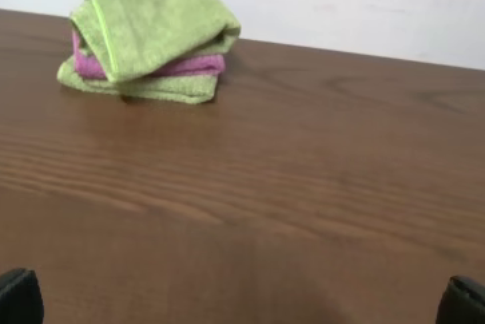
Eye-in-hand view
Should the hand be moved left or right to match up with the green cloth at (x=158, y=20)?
left

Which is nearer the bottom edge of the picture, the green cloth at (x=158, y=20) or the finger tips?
the finger tips

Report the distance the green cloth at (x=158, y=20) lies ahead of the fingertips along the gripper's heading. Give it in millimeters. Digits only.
387

